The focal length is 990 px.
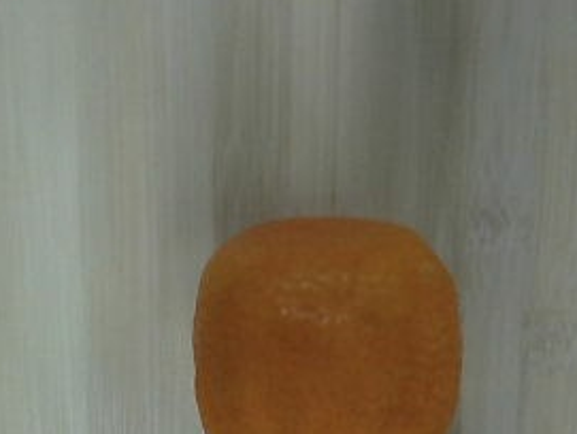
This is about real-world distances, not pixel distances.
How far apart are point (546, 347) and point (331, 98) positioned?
103 millimetres

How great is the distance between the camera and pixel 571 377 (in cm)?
30.9

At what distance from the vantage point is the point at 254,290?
0.236 metres

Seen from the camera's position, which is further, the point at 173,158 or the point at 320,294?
the point at 173,158

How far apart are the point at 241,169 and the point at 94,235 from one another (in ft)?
0.154

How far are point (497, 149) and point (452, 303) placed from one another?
6.5cm

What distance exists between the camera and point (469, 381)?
30.6 centimetres

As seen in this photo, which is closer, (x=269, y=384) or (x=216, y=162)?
(x=269, y=384)

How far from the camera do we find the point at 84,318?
11.51 inches

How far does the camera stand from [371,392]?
0.231 meters

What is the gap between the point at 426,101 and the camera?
0.954 feet

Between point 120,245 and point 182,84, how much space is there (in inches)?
1.98

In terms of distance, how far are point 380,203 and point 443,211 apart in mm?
20

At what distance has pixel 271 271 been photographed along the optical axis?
0.238 m

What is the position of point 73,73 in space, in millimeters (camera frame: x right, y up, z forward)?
(-60, 40, 281)

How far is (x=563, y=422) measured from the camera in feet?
1.021

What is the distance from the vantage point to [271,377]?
231 millimetres

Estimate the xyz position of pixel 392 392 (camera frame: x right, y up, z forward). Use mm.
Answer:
(25, -42, 232)

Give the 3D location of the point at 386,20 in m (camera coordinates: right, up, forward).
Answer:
(0.028, 0.056, 0.286)

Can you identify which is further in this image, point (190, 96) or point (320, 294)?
point (190, 96)

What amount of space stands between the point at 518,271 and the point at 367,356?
0.090 metres
